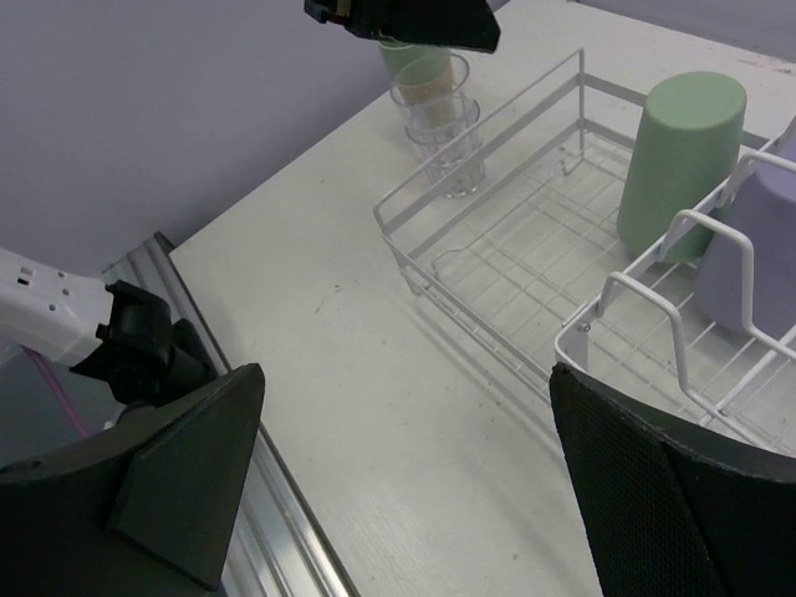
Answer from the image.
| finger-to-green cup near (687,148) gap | 11.3 inches |
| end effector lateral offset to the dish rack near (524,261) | 4.8 inches to the right |
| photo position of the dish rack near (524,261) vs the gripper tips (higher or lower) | higher |
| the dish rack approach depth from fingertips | 11.0 inches |
